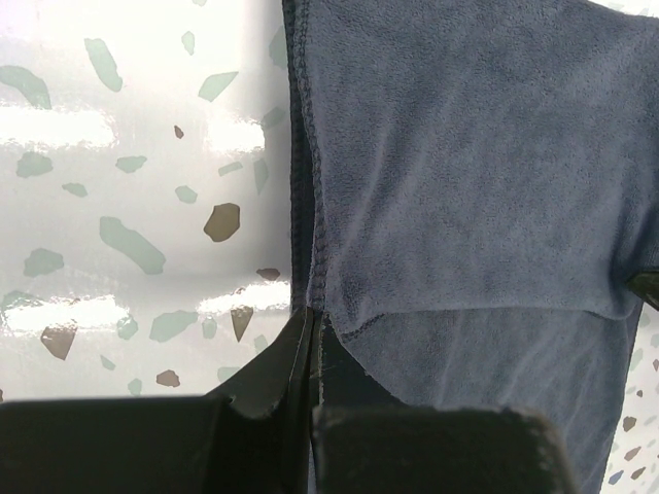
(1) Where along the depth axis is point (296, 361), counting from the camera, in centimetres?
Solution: 9.3 centimetres
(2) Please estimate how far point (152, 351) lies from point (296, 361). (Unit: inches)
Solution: 4.7 inches
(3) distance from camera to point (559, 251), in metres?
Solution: 0.255 metres
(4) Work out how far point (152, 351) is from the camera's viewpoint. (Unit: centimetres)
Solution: 18.3 centimetres
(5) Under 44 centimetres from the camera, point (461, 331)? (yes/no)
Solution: Yes
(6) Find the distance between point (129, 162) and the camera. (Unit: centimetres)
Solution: 16.1 centimetres
